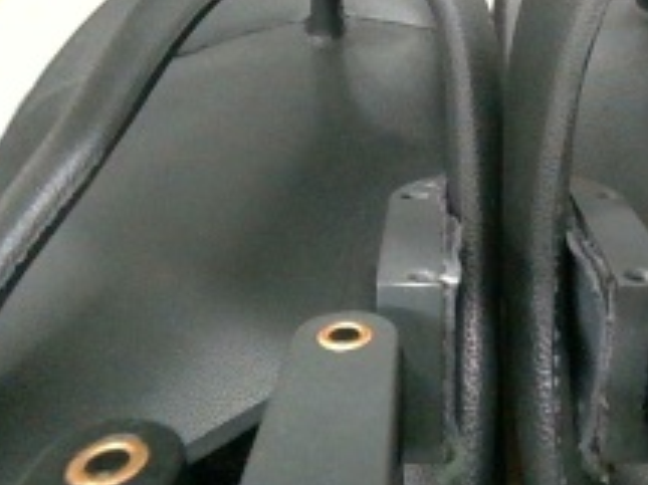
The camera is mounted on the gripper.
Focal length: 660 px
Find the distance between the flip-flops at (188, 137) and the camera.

~195 mm.

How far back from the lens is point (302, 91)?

~191 mm.

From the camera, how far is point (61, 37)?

~266 mm.

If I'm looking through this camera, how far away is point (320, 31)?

~199 mm.

